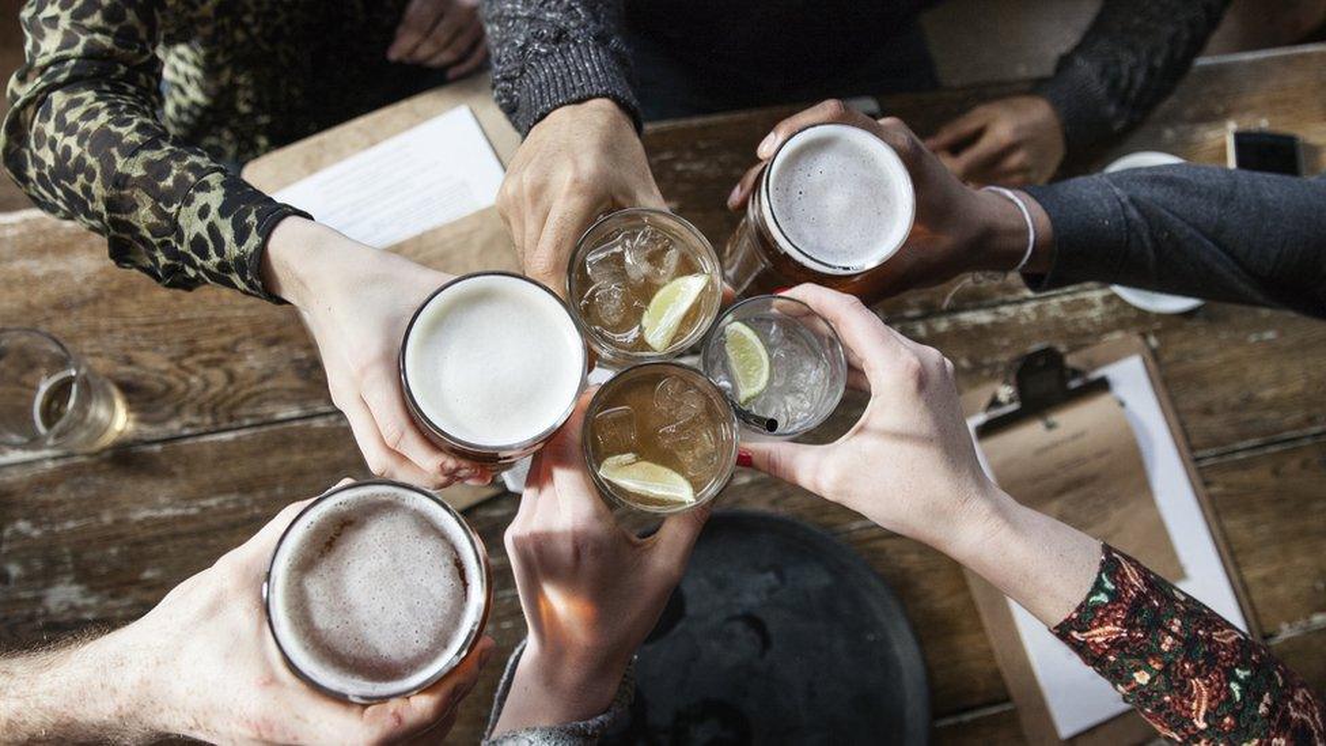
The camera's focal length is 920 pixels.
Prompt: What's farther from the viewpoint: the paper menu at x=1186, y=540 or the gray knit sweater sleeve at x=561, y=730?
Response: paper menu

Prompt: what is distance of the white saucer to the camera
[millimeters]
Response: 770

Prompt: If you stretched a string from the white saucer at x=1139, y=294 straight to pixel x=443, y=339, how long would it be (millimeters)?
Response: 578

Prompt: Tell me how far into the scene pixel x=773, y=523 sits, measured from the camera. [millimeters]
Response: 698

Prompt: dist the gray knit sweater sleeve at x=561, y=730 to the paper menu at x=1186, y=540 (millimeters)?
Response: 536

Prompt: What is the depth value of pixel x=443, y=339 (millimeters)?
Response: 544

